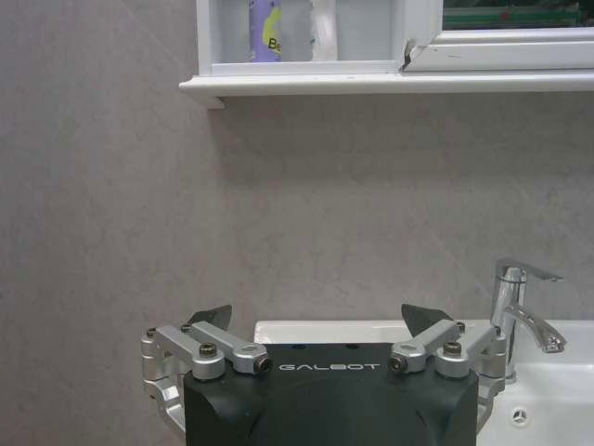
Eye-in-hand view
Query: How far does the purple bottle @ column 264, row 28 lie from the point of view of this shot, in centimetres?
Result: 49.7 centimetres
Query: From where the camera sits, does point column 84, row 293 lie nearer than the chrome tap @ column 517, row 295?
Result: No
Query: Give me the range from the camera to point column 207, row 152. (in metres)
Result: 0.618 metres
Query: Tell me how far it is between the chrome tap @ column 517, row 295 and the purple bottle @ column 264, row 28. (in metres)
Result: 0.528 metres
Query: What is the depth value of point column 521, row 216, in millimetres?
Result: 613 millimetres
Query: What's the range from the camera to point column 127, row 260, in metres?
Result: 0.652 metres
